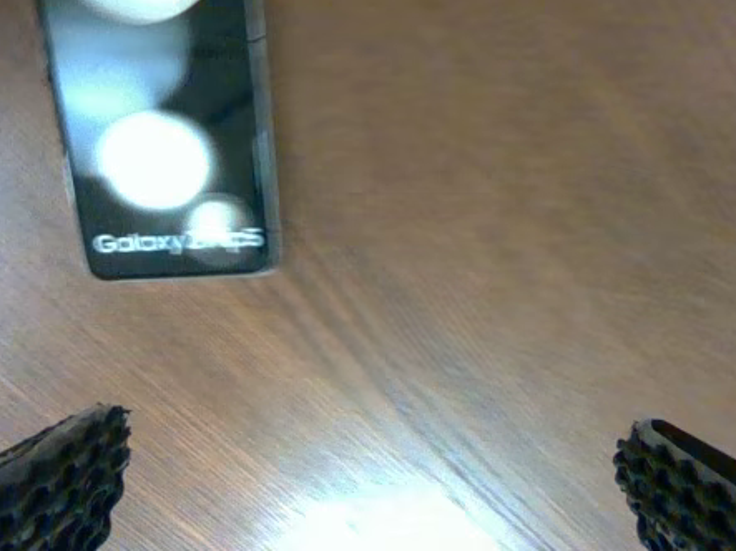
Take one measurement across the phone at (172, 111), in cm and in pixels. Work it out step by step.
Physical size ≈ 7.1 cm
Opposite edges: (58, 120), (269, 105)
Apparent size = √((269 - 58)² + (120 - 105)²) = 212 px
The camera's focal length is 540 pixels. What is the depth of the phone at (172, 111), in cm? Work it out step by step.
Distance from the camera = focal length × physical size / apparent size = 540 × 7.1 / 212 = 18.1 cm
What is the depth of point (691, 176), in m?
0.209
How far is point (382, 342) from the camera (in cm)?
22.1
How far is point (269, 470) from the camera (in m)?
0.234
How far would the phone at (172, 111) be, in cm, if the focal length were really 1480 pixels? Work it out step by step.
Distance from the camera = focal length × physical size / apparent size = 1480 × 7.1 / 212 = 49.6 cm
